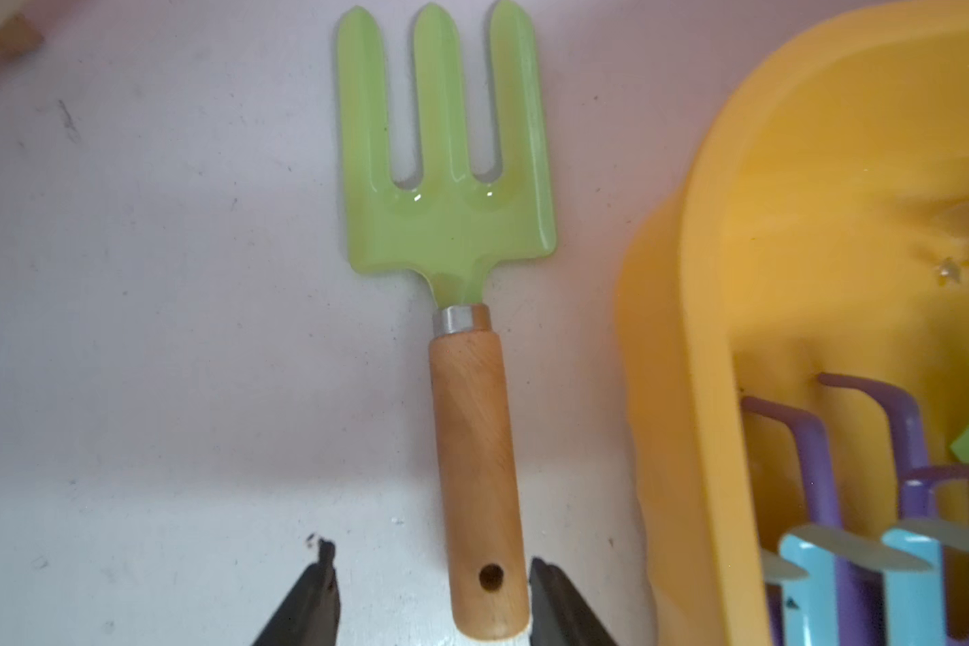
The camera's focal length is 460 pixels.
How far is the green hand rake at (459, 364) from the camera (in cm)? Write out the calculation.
Real span ≈ 18.7 cm
Edges: (436, 5), (478, 638)
Span in the image = √((478 - 436)² + (638 - 5)²) = 634 px
Distance = focal length · real span / span in the image = 460 · 18.7 / 634 = 13.6 cm
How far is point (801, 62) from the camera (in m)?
0.09
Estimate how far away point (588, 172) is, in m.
0.16
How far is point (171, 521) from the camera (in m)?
0.15
